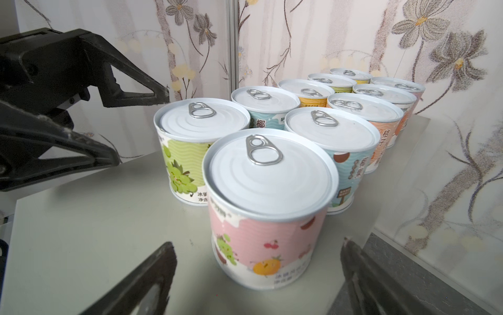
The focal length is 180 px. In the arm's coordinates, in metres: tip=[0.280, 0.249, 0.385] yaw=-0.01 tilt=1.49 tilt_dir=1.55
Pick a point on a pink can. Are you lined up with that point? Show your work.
Pink can: pixel (271, 176)
Where the gripper would land if lowered vertically: (256, 252)
Gap right in the picture ≈ 0.006 m
Gap up in the picture ≈ 0.019 m
Picture right, in the arm's axes = (cos(yaw), sin(yaw)) = (cos(-0.01), sin(-0.01)) = (1.000, -0.010)
Picture up, in the arm's axes = (-sin(yaw), cos(yaw)) = (0.010, 1.000)
Move = gap right × picture right + gap up × picture up = 0.006 × (1.000, -0.010) + 0.019 × (0.010, 1.000) = (0.006, 0.019) m
Goal = tip + move = (0.280, 0.249) + (0.006, 0.019) = (0.286, 0.268) m
Length of the move = √(0.006² + 0.019²) = 0.01992 m
Lined up (within 0.02 m)? 0.01992 < 0.02, so yes
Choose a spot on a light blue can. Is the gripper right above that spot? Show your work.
Light blue can: pixel (346, 136)
Where the gripper would land if lowered vertically: (256, 252)
Gap right in the picture ≈ 0.067 m
Gap up in the picture ≈ 0.066 m
Picture right, in the arm's axes = (cos(yaw), sin(yaw)) = (cos(-0.01), sin(-0.01)) = (1.000, -0.010)
Picture up, in the arm's axes = (-sin(yaw), cos(yaw)) = (0.010, 1.000)
Move = gap right × picture right + gap up × picture up = 0.067 × (1.000, -0.010) + 0.066 × (0.010, 1.000) = (0.068, 0.065) m
Goal = tip + move = (0.280, 0.249) + (0.068, 0.065) = (0.348, 0.314) m
Length of the move = √(0.068² + 0.065²) = 0.094 m
Lined up (within 0.02 m)? 0.094 ≥ 0.02, so no
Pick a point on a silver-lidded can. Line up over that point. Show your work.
Silver-lidded can: pixel (192, 121)
Where the gripper would land if lowered vertically: (256, 252)
Gap right in the picture ≈ -0.052 m
Gap up in the picture ≈ 0.077 m
Picture right, in the arm's axes = (cos(yaw), sin(yaw)) = (cos(-0.01), sin(-0.01)) = (1.000, -0.010)
Picture up, in the arm's axes = (-sin(yaw), cos(yaw)) = (0.010, 1.000)
Move = gap right × picture right + gap up × picture up = -0.052 × (1.000, -0.010) + 0.077 × (0.010, 1.000) = (-0.051, 0.078) m
Goal = tip + move = (0.280, 0.249) + (-0.051, 0.078) = (0.229, 0.327) m
Length of the move = √((-0.051)² + 0.078²) = 0.093 m
Lined up to begin with (within 0.02 m)? 0.093 ≥ 0.02, so no
